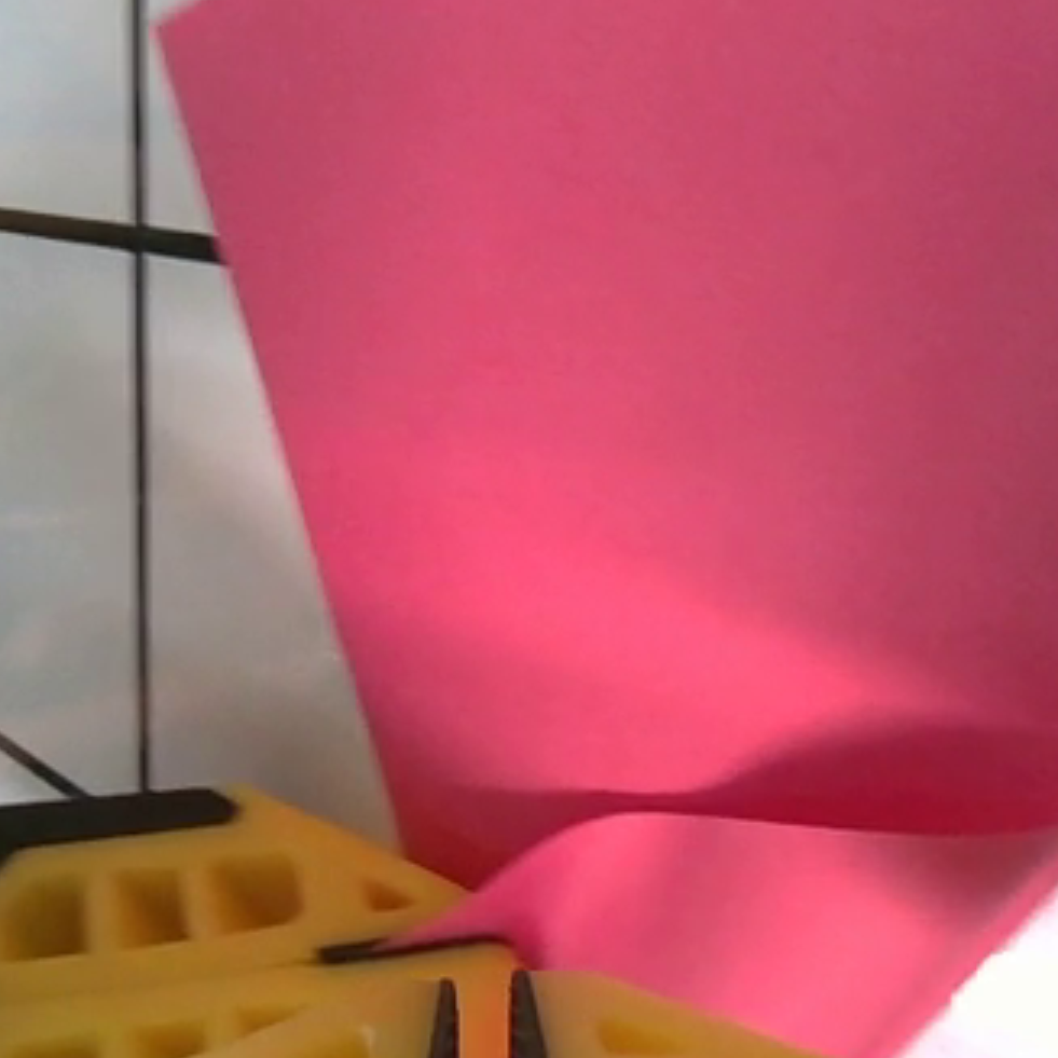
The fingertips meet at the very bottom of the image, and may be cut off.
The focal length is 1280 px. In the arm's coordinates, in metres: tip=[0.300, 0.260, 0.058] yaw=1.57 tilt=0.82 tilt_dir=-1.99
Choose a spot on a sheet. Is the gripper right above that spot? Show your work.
Sheet: pixel (719, 363)
Going straight down, the gripper lands at: (803, 866)
Error right in the picture ≈ -0.010 m
Error up in the picture ≈ 0.048 m
Picture right, in the arm's axes = (cos(yaw), sin(yaw)) = (cos(1.57), sin(1.57)) = (0.001, 1.000)
Picture up, in the arm's axes = (-sin(yaw), cos(yaw)) = (-1.000, 0.001)
Move = error right · picture right + error up · picture up = -0.010 · (0.001, 1.000) + 0.048 · (-1.000, 0.001) = (-0.048, -0.010) m
Goal = tip + move = (0.300, 0.260) + (-0.048, -0.010) = (0.252, 0.250) m
Length of the move = √((-0.048)² + (-0.010)²) = 0.049 m
Lined up (within 0.02 m)? 0.049 ≥ 0.02, so no
